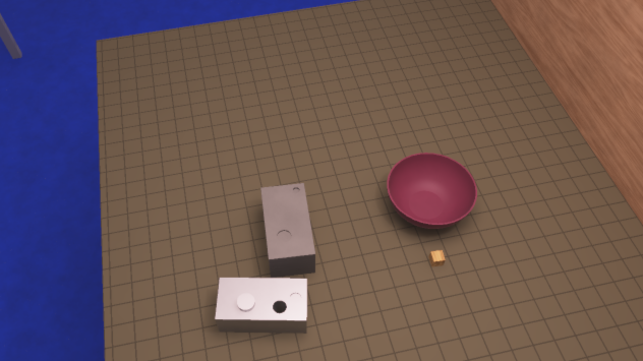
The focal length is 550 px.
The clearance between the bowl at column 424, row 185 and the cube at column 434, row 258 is 4.1 centimeters.
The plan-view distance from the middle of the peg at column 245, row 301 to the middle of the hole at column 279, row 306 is 5.7 centimeters.
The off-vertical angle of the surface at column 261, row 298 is 90°.
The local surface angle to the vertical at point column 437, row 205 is 89°.
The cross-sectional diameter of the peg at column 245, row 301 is 3.0 centimeters.
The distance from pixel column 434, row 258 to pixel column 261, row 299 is 33.2 centimeters.
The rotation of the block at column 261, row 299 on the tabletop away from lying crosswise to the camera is 0°.
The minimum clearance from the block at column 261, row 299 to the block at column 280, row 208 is 2.9 centimeters.
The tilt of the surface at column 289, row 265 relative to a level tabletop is 90°.
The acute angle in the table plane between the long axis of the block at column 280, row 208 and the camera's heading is 10°.
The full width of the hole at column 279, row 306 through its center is 2.4 centimeters.
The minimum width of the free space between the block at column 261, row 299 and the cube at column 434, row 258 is 24.1 centimeters.
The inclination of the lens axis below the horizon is 53°.
